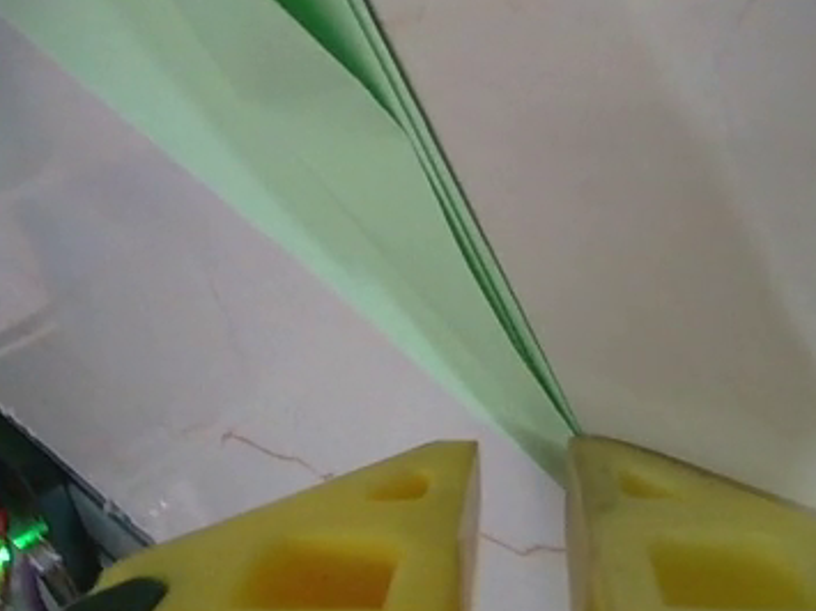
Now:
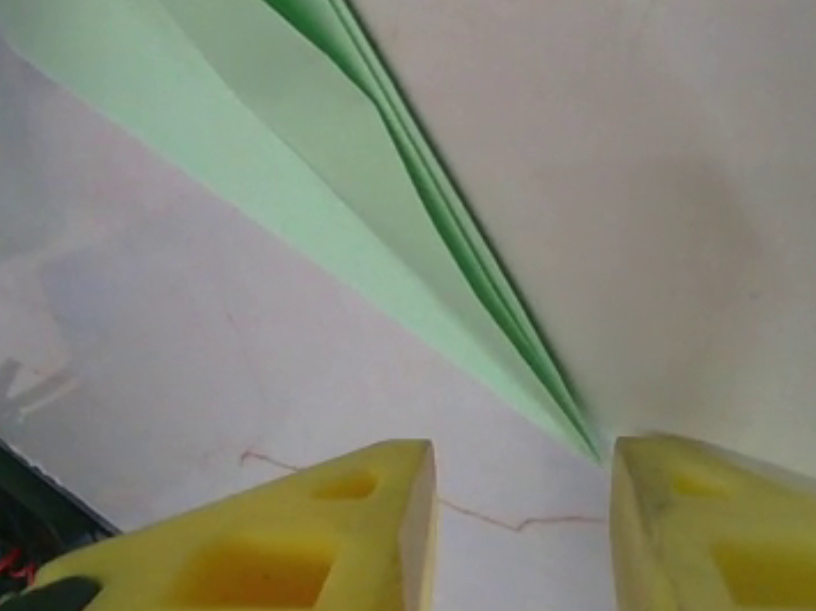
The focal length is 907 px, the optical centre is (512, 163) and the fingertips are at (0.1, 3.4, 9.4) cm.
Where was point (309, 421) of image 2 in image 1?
[293, 407]
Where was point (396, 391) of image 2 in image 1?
[374, 386]
